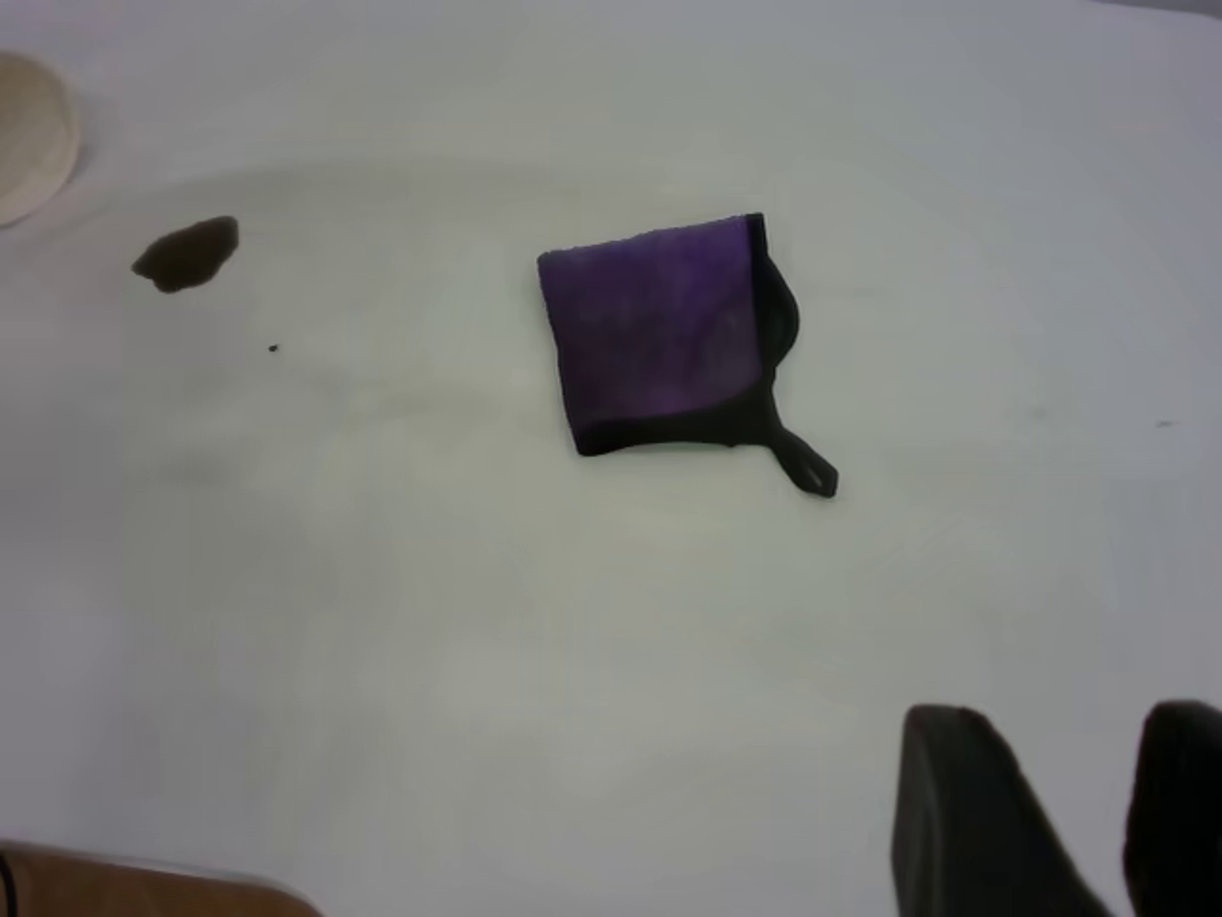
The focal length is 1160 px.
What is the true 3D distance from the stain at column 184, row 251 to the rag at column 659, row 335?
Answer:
about 24.8cm
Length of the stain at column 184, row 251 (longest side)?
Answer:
about 5.2cm
